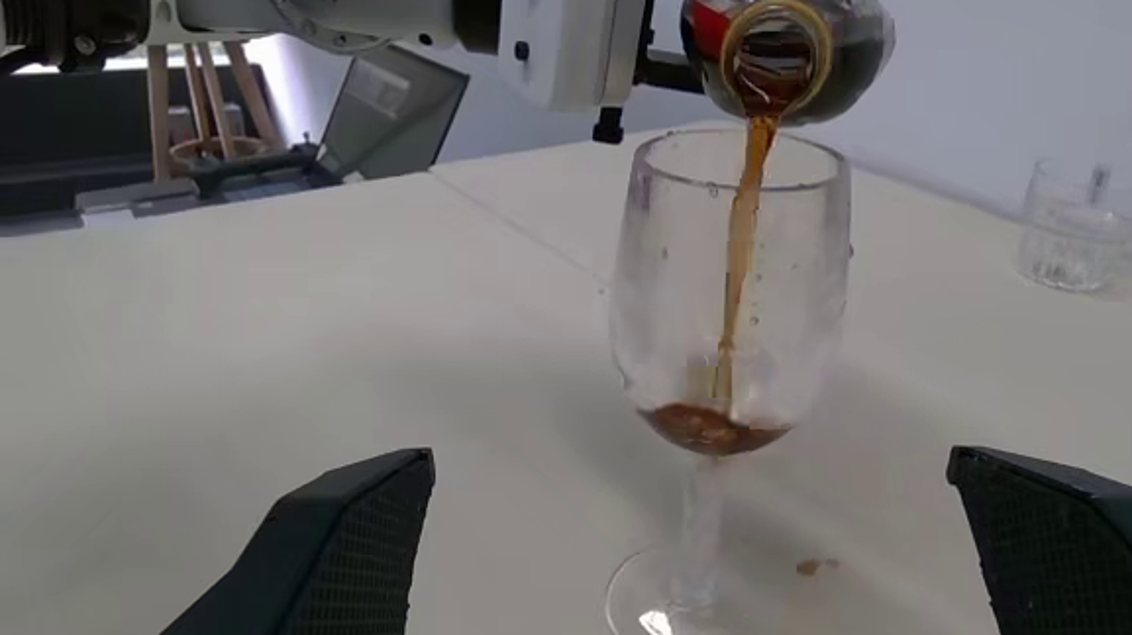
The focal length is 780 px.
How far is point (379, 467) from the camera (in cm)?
9.0
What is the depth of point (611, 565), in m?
0.319
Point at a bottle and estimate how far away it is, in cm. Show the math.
Location: (787, 40)
Edge pixels: (683, 40), (893, 40)
Size in pixels = 893 − 683 = 210 px
Actual size ≈ 5.8 cm
Depth = focal length × actual size / size in pixels = 780 × 5.8 / 210 = 21.5 cm
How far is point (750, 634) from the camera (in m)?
0.293
